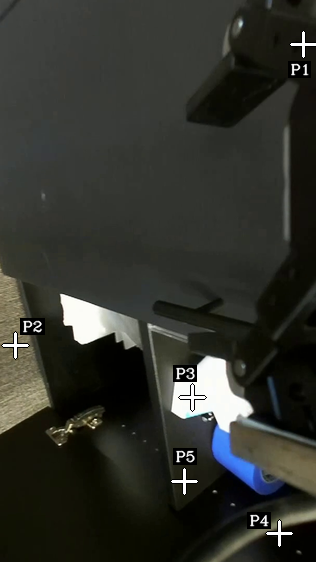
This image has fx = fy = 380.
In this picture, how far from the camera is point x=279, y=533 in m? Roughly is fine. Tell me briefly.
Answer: Point x=279, y=533 sits 0.46 m from the camera.
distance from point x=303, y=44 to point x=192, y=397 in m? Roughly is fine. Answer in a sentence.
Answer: Measured point to point, point x=303, y=44 and point x=192, y=397 are 0.43 m apart.
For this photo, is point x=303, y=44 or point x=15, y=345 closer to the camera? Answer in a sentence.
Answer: Between point x=303, y=44 and point x=15, y=345, the one closer to the camera is point x=303, y=44.
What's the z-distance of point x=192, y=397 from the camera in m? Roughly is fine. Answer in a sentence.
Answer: From the look of it, point x=192, y=397 is 0.47 m from the camera.
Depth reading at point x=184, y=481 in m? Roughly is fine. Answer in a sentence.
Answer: Relative to the camera, point x=184, y=481 sits at a depth of 0.51 m.
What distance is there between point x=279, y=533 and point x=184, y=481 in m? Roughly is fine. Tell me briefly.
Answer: The distance from point x=279, y=533 to point x=184, y=481 is 0.13 m.
